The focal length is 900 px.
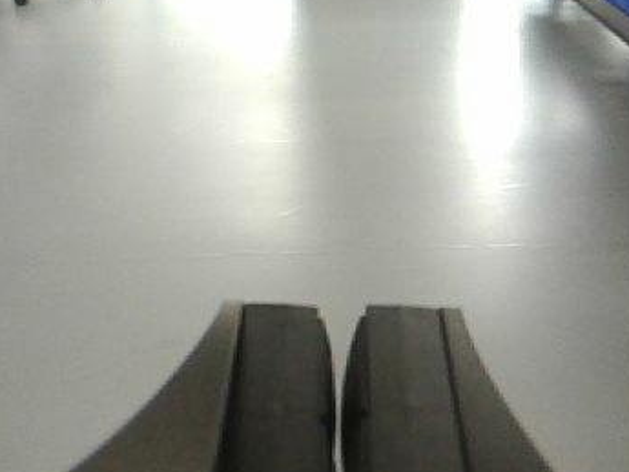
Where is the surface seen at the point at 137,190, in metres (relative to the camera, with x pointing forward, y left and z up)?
(2.217, 0.436, 0.112)

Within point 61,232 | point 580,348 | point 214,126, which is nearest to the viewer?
point 580,348

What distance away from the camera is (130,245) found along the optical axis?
199.5 centimetres

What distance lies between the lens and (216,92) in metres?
2.799

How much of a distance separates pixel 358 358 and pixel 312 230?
195.1 centimetres

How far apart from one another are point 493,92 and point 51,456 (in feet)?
5.954

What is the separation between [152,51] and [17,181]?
104.0 centimetres

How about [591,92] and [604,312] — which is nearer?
[604,312]

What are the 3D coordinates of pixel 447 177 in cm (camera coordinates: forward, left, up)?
(228.3, -33.7, 14.8)

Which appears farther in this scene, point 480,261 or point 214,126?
point 214,126

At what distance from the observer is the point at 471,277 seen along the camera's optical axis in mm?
1892

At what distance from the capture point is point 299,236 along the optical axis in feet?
6.708

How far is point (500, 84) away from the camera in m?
2.824

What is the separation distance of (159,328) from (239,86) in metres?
1.295

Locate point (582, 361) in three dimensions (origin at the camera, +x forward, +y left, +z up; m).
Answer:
(1.637, -0.477, -0.223)

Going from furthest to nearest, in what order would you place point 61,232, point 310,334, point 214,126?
point 214,126, point 61,232, point 310,334

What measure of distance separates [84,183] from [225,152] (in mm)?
381

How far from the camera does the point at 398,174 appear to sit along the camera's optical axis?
2310 millimetres

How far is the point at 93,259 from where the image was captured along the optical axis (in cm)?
193.8

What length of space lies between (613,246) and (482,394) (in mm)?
1966

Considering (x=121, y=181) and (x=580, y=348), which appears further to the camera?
(x=121, y=181)

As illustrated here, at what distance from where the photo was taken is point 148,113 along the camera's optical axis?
265.0cm

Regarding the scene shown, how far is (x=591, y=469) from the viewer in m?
1.399
